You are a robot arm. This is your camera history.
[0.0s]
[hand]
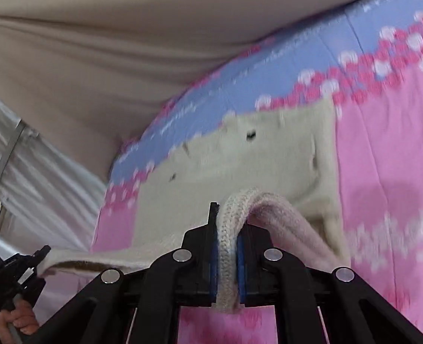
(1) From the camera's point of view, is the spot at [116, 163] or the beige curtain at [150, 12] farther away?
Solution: the spot at [116, 163]
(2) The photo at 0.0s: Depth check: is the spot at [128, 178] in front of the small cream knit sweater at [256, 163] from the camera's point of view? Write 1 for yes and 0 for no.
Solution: 0
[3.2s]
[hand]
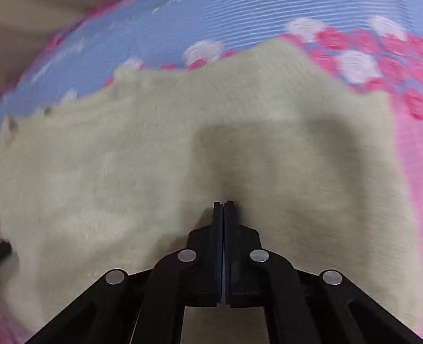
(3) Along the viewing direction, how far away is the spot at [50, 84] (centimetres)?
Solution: 28.1cm
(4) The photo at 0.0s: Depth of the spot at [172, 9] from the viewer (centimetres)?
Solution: 43.7cm
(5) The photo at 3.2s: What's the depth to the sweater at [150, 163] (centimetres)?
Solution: 16.2cm
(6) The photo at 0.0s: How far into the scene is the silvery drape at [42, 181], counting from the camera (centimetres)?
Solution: 70.8cm
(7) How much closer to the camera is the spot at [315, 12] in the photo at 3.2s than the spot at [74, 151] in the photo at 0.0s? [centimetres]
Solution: 64.0cm
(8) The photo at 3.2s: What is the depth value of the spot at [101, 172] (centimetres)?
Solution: 17.3cm
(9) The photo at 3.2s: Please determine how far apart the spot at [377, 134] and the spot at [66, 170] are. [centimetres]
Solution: 25.1cm
